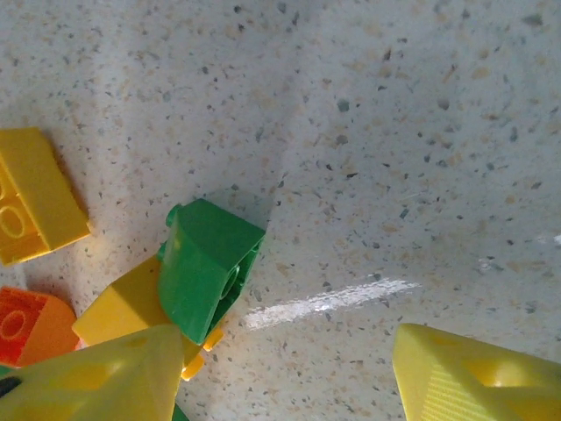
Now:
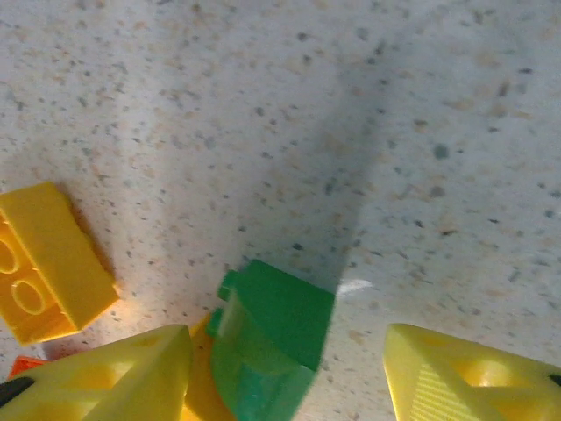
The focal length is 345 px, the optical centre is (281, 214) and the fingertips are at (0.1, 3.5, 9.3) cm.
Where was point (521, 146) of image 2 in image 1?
[403, 101]
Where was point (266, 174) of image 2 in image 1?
[210, 123]
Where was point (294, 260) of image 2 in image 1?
[233, 200]
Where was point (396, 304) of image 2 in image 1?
[313, 239]
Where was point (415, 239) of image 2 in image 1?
[326, 181]
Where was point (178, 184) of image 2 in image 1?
[141, 132]
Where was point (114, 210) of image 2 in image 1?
[89, 155]
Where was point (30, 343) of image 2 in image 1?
[11, 263]
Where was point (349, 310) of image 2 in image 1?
[276, 245]
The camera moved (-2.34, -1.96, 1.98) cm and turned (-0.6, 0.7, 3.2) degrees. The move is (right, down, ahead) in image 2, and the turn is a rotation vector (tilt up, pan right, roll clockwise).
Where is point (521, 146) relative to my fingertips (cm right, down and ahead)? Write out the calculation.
Same point in image 1: (403, 101)
Lens distortion: small
With the camera's turn undone = (403, 101) rotated by (0.6, -0.7, -3.2) degrees = (392, 91)
Disparity in x = 392 - 521 = -129 px
Pixels from centre = 392 - 281 = 111 px
Depth = (focal length * move right - pixels from centre * move ahead) / disparity = (345 * (-2.34) - 111 * 1.98) / (-129) = (-807.3 - 219.78) / (-129) = -1027.08 / (-129) = 8.0 cm
Right of the camera = (x - centre x) * depth / focal length = (521 - 281) * 8.0 / 345 = 5.6 cm
Down from the camera = (y - centre y) * depth / focal length = (146 - 214) * 8.0 / 345 = -1.6 cm
From the fingertips = (right, down, depth) - fingertips = (5.6, -1.6, 8.0) - (0.1, 3.5, 9.3) = (5.5, -5.1, -1.3) cm
Between the fingers? no
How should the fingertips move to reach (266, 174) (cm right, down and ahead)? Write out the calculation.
Same point in image 1: (210, 123)
Lens distortion: small
With the camera's turn undone = (210, 123) rotated by (0.6, -0.7, -3.2) degrees = (200, 123)
Disparity in x = 200 - 266 = -66 px
Pixels from centre = 200 - 281 = -81 px
Depth = (focal length * move right - pixels from centre * move ahead) / disparity = (345 * (-2.34) - (-81) * 1.98) / (-66) = (-807.3 - (-160.38)) / (-66) = -646.92 / (-66) = 9.8 cm
Right of the camera = (x - centre x) * depth / focal length = (266 - 281) * 9.8 / 345 = -0.4 cm
Down from the camera = (y - centre y) * depth / focal length = (174 - 214) * 9.8 / 345 = -1.1 cm
From the fingertips = (right, down, depth) - fingertips = (-0.4, -1.1, 9.8) - (0.1, 3.5, 9.3) = (-0.5, -4.6, 0.5) cm
Between the fingers? no
